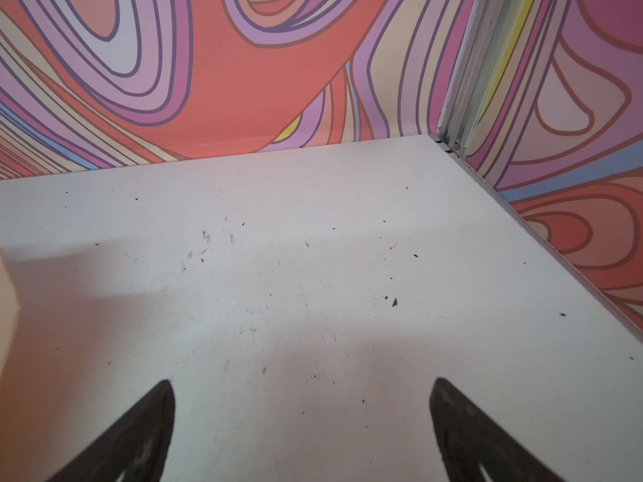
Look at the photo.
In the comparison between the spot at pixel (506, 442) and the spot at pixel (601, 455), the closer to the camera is the spot at pixel (506, 442).
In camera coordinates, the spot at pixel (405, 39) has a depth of 35.5 cm.
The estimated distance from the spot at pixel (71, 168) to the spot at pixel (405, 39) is 50.2 cm.
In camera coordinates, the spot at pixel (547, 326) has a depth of 20.2 cm.
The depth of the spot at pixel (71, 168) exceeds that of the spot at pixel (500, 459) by 30.8 cm.
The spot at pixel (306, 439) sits 15.0 cm from the camera.
